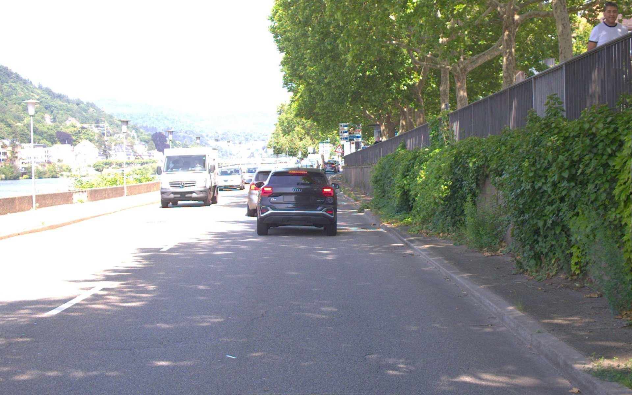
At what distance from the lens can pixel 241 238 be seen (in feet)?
77.1

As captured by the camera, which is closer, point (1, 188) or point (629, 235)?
point (629, 235)

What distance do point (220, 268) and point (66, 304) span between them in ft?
15.2

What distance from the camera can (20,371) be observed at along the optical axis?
8.33 m

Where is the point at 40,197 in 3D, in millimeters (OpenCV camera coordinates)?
(-9987, 148, 41251)

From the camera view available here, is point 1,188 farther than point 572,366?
Yes

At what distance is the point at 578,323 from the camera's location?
9.98m

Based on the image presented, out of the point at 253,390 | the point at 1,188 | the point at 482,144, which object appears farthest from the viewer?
the point at 1,188

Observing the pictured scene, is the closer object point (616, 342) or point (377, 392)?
point (377, 392)

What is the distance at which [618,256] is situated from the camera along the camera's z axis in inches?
390

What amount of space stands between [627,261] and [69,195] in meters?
38.3

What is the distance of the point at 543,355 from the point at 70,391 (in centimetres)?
400

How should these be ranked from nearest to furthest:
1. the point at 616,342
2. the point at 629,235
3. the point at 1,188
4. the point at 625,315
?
the point at 616,342
the point at 625,315
the point at 629,235
the point at 1,188

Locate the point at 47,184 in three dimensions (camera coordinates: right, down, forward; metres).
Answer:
(-9.82, -0.34, 41.50)

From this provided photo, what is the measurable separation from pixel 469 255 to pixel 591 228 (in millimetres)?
5505

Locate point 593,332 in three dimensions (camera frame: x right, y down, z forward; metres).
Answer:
(2.38, 1.17, 9.58)

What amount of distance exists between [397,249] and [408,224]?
5.44m

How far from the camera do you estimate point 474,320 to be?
11406 millimetres

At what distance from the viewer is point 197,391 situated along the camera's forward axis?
770cm

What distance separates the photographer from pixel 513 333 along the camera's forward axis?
10.5 m

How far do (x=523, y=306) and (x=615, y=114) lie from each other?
2090mm

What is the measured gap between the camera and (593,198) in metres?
11.5

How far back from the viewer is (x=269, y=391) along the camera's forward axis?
7777 mm
